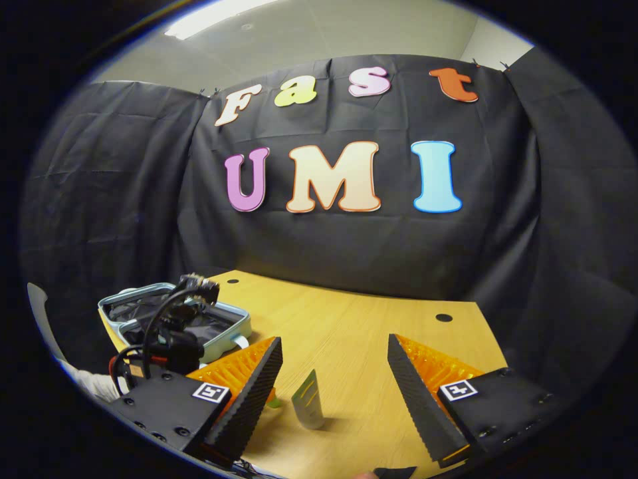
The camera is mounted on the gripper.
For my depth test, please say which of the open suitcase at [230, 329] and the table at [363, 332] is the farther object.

table

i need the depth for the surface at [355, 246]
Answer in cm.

74.6

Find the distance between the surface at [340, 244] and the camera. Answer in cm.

76.6

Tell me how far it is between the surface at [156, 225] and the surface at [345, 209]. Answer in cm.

101.5

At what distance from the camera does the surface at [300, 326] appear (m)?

0.533

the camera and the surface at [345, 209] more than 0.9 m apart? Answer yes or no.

no

